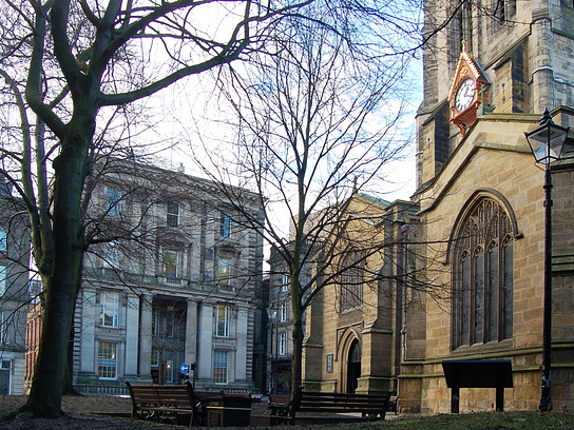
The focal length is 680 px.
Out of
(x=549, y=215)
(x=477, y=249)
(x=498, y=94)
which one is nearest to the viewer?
(x=549, y=215)

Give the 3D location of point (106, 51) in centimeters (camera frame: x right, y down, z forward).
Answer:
(-274, -249, 1026)

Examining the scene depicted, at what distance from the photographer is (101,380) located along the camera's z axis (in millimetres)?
48928

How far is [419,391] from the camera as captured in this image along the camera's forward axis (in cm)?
1969

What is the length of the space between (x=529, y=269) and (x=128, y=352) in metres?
40.0

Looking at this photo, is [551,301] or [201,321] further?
[201,321]

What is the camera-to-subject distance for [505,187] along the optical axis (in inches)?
662

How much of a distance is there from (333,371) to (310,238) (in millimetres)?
18302

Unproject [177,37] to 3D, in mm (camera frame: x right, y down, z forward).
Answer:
(-1803, -2936, 11168)

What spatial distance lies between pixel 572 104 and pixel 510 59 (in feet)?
12.1

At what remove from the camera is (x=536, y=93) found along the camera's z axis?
31693mm

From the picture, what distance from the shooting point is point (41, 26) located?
35.8 feet

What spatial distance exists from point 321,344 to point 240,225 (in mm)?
20720

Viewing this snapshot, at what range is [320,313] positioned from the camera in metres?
36.9

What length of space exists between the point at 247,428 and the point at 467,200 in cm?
1127

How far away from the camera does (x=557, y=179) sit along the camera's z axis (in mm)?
14557

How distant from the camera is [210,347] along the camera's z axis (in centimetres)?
5523

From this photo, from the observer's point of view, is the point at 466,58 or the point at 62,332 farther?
the point at 466,58

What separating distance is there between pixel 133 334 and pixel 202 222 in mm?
36388

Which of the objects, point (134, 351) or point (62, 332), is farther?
point (134, 351)

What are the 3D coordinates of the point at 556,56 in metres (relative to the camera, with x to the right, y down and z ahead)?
(13.06, -7.69, 32.64)

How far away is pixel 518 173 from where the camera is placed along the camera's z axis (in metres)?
16.4

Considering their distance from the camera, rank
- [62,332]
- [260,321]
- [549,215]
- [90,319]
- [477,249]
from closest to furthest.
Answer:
[62,332] < [549,215] < [477,249] < [90,319] < [260,321]
